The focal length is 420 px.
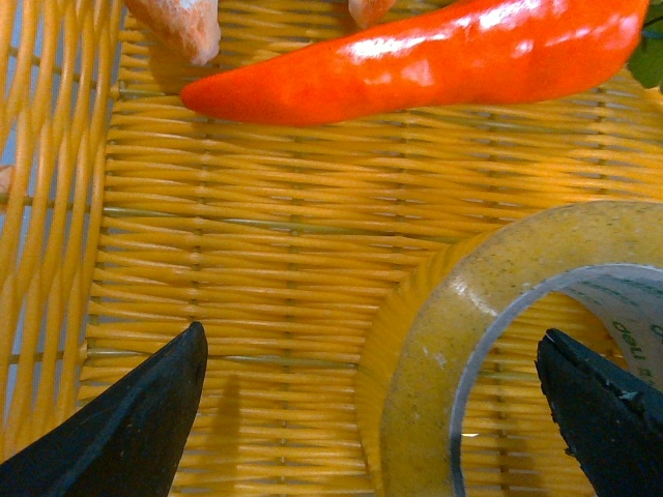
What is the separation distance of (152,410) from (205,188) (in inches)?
3.27

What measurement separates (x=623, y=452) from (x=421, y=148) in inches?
4.13

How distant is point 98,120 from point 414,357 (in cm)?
12.7

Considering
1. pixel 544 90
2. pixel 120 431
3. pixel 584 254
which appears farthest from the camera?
pixel 544 90

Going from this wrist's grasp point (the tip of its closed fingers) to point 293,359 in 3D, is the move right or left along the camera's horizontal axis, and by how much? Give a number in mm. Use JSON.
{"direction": "left", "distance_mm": 21}

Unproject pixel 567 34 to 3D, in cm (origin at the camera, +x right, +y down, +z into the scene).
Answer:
(6.8, -6.3, 11.7)

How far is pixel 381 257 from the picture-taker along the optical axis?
0.463 ft

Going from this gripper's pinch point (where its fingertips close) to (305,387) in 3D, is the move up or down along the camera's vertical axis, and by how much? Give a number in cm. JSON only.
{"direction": "down", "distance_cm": 2.2}

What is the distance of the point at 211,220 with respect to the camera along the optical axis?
14.1cm

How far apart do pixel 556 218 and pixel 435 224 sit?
5.3 centimetres

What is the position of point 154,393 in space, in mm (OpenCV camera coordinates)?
(-33, 26, 76)

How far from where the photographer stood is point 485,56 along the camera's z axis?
0.401ft

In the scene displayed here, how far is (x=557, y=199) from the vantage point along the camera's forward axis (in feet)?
0.480

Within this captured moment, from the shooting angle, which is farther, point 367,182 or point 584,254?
point 367,182

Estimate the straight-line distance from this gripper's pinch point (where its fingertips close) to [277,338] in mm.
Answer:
44

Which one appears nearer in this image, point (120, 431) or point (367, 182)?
point (120, 431)

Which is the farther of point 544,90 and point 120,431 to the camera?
point 544,90

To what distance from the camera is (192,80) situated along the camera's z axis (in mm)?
145

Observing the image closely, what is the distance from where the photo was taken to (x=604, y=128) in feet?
0.493

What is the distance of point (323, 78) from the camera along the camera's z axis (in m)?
0.126

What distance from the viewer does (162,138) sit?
0.466 ft

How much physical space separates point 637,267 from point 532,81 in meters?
0.065

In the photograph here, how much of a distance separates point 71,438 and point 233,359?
0.234 feet

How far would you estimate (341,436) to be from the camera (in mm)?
132

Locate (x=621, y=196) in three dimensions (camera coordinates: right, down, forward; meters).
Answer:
(0.104, -0.021, 0.147)

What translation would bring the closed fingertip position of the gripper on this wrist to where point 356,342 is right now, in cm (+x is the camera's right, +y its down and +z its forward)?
(0.0, 0.8, 3.5)

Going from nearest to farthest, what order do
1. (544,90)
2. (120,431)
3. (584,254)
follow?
1. (120,431)
2. (584,254)
3. (544,90)
